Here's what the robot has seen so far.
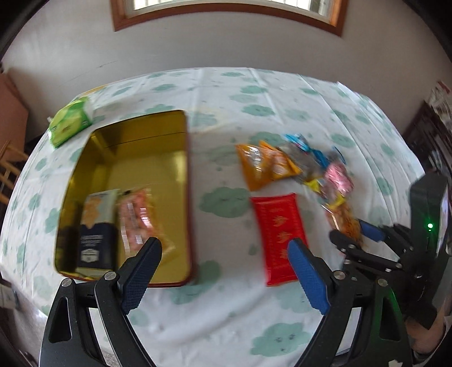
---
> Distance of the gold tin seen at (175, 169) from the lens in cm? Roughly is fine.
24 cm
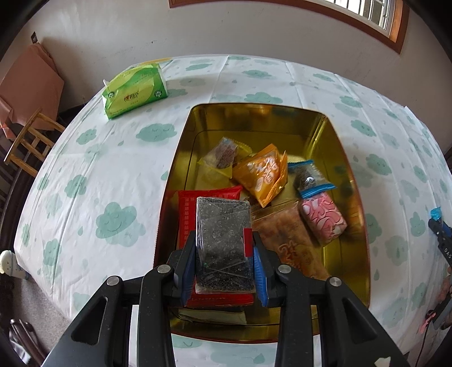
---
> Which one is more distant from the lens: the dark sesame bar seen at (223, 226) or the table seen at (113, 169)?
the table
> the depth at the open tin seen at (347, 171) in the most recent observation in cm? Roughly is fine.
15 cm
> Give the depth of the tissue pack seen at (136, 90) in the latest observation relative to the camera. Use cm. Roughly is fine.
26 cm
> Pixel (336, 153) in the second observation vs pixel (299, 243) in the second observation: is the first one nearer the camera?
no
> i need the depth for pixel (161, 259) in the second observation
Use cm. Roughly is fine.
12 cm
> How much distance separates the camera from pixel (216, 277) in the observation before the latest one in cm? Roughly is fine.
17 cm
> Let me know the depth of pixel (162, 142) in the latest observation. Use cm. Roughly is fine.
23 cm
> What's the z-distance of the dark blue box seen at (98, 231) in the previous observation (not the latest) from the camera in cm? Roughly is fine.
17 cm
